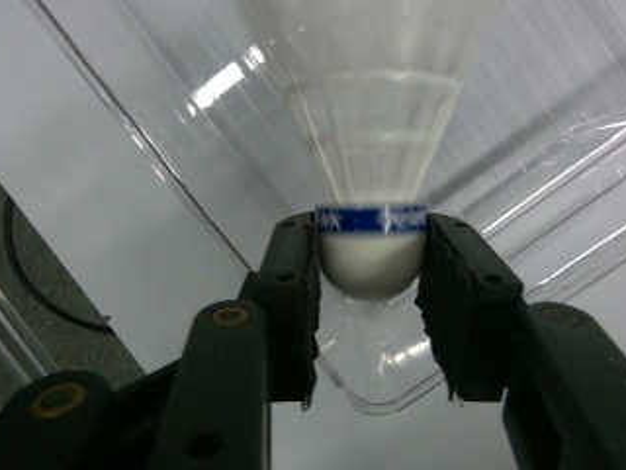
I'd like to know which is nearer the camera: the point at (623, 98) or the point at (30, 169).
The point at (623, 98).
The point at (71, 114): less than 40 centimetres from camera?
Yes.
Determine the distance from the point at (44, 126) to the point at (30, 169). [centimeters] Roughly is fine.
2 centimetres.
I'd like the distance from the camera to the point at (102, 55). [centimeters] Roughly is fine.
18 centimetres.
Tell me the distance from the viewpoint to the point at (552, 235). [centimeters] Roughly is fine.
17 centimetres.
